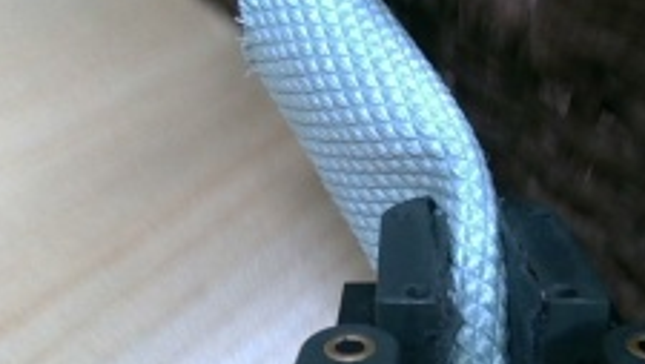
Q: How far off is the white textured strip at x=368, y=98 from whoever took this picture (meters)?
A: 0.107 meters
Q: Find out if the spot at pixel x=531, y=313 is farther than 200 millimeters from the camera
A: no
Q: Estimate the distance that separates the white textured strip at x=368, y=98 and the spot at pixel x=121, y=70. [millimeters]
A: 105 millimeters
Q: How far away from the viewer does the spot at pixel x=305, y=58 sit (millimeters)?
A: 114 millimeters
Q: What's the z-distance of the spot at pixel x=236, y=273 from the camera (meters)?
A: 0.153 meters
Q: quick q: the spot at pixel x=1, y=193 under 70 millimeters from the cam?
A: no
